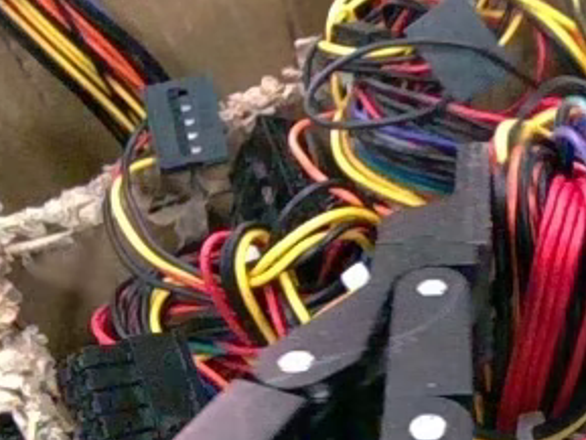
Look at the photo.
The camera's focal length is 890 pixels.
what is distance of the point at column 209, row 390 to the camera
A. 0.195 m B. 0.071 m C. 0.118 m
A.
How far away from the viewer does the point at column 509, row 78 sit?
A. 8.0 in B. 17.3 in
A.
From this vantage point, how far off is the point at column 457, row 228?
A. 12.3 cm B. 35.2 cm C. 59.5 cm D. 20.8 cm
A.
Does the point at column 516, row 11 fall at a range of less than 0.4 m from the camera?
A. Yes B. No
A.
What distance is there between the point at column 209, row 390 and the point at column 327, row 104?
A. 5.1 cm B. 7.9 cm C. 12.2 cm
B.
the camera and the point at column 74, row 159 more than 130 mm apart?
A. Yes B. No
A.
